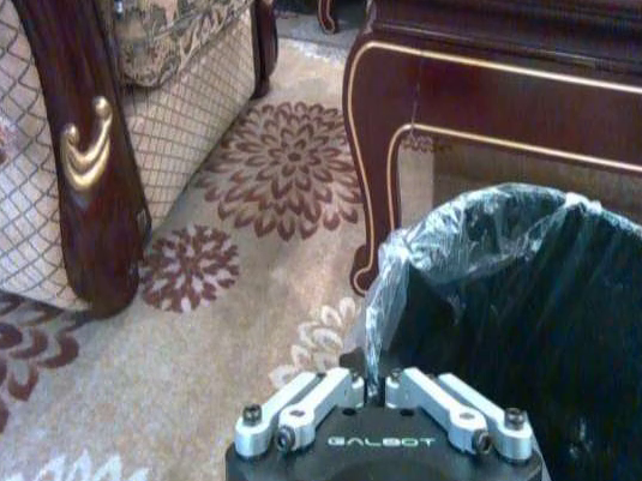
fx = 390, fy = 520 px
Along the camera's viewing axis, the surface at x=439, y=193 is 1055 millimetres out.
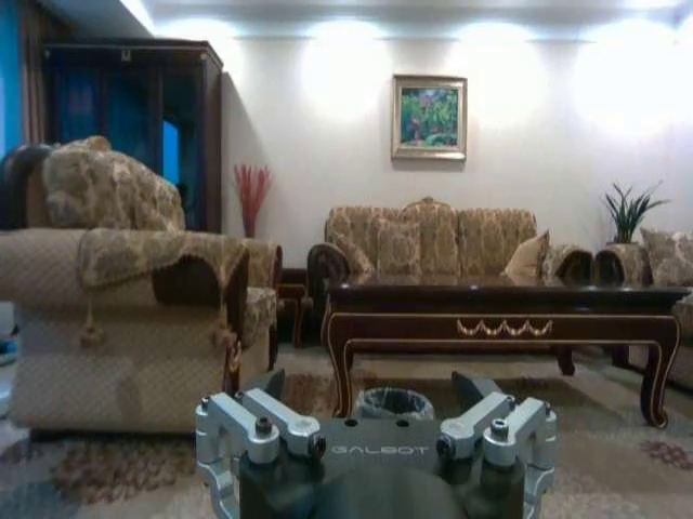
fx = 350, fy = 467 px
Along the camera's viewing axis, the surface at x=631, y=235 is 3407 millimetres out.
